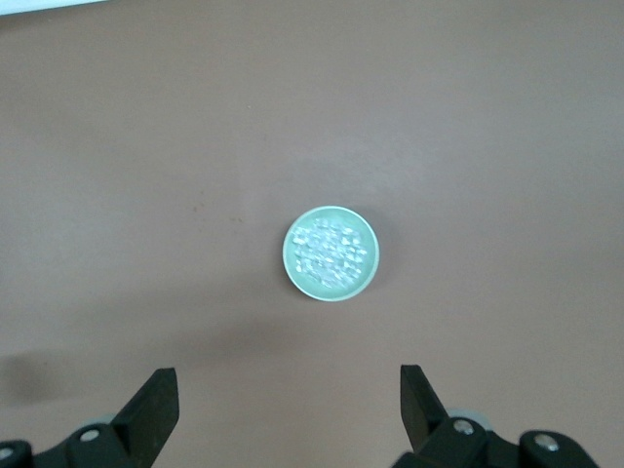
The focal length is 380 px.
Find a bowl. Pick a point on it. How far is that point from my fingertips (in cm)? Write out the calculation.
Where the fingertips would meet: pixel (289, 372), depth ≈ 16.4 cm
Bowl: pixel (295, 272), depth ≈ 55.2 cm
Forward = object depth − fingertip depth = 55.2 − 16.4 = 38.8 cm
Right of the fingertips ≈ -1.6 cm
Down from the fingertips ≈ -0.6 cm
Distance = √(forward² + right² + down²) = √(38.8² + (-1.6)² + (-0.6)²) = 38.8 cm
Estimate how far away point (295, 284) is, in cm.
53.6
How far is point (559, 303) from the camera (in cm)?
59.0
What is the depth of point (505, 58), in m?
0.569
